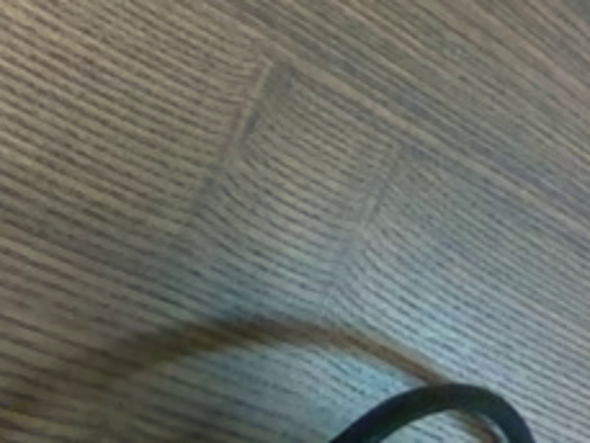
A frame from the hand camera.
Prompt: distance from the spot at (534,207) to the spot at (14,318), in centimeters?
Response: 12.6

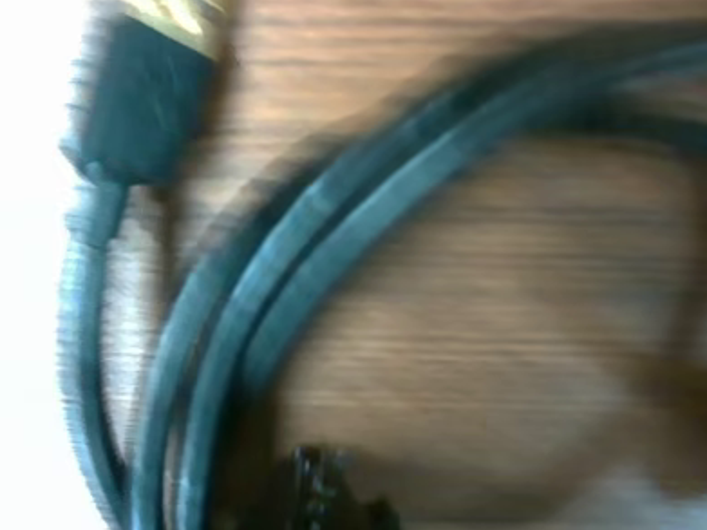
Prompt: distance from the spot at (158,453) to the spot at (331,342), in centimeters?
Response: 3.2

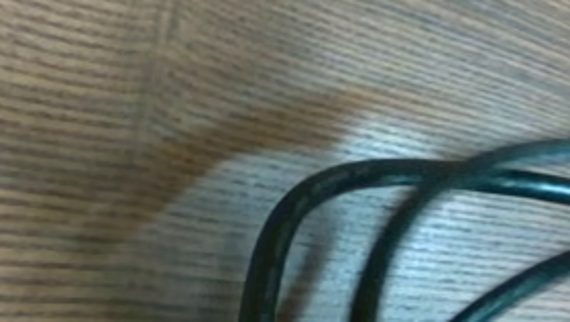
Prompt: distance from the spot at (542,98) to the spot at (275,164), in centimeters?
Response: 9.1

